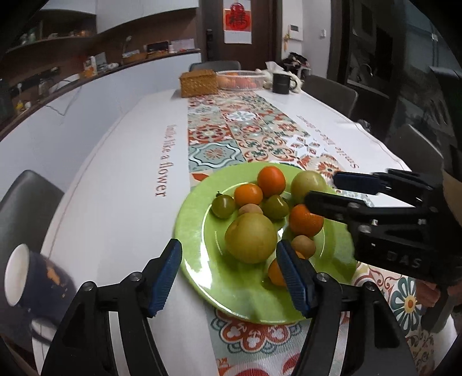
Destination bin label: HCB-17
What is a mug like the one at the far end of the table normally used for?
It is normally used for drinking hot drinks such as coffee or tea.
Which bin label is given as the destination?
HCB-17
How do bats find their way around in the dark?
Many bats make high-pitched calls and listen for the echoes.
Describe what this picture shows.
A black gripper reaches over a green plate of round fruits on a white table with a patterned runner and chairs around it.
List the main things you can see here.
Green plate, round fruits, patterned table runner, white table, chairs, mug, black gripper
is the large yellow-green fruit near x=250, y=238 thinner than 25mm across
Reply YES or NO.
NO
